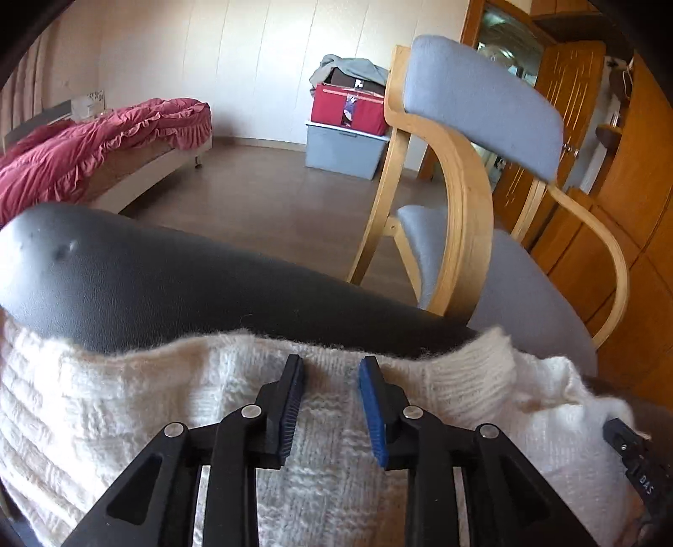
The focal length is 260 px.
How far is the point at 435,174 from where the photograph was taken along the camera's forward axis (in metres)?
2.191

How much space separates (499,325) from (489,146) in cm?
39.8

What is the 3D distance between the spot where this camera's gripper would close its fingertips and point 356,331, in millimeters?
32

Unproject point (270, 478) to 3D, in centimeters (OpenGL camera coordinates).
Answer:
(-2.5, -7.6, -8.5)

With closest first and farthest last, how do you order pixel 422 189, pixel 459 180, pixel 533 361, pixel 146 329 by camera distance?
pixel 146 329
pixel 533 361
pixel 459 180
pixel 422 189

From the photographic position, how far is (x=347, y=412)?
0.356 ft

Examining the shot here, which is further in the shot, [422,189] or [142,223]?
[422,189]

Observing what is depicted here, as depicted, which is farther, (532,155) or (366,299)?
(532,155)

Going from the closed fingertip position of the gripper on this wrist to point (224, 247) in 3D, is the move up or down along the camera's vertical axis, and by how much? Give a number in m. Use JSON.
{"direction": "up", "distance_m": 0.071}

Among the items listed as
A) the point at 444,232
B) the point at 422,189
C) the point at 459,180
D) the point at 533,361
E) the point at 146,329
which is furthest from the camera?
the point at 422,189

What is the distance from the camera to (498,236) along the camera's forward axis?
1.644 feet

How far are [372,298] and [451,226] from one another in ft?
0.323

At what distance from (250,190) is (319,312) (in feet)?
4.699

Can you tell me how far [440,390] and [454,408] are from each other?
0.55 inches

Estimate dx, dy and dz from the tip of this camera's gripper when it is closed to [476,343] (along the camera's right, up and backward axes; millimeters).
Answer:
(100, 0, -25)

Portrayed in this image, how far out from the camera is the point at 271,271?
7.09 inches

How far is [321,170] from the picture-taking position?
5.697 ft

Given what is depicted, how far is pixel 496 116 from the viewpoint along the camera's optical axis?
364 millimetres

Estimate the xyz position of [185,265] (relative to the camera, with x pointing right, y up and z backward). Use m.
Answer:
(-0.107, 0.021, -0.169)

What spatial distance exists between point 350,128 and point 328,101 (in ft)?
0.780

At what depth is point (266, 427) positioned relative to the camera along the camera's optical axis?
74 mm

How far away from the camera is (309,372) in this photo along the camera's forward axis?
11.9 centimetres

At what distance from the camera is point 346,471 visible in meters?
0.092

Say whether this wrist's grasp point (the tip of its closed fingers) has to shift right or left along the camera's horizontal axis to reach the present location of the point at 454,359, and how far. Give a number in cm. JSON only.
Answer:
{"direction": "right", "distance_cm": 7.6}

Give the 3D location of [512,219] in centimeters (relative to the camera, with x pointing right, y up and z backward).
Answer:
(151.6, 62.0, -170.9)

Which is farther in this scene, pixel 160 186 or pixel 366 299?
pixel 160 186

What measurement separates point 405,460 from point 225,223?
1.261 metres
